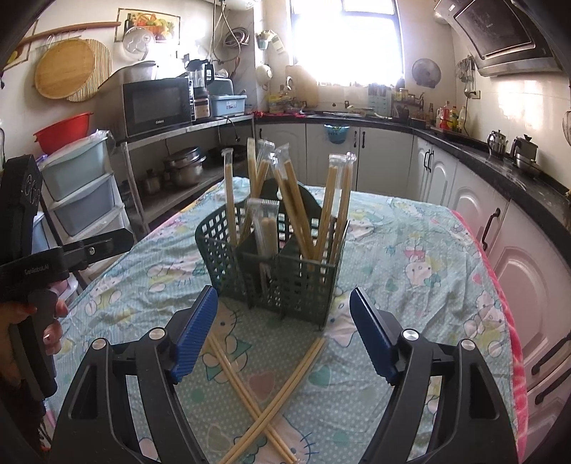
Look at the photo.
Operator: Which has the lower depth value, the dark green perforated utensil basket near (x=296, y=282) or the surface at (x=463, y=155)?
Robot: The dark green perforated utensil basket near (x=296, y=282)
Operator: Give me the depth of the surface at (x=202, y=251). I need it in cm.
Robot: 27.1 cm
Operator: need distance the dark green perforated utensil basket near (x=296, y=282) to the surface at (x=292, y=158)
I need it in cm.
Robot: 161.1 cm
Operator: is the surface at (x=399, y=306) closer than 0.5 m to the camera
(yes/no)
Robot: Yes
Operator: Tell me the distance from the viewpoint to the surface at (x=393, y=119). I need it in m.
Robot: 1.532 m
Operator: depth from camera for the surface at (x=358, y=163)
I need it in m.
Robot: 1.538 m
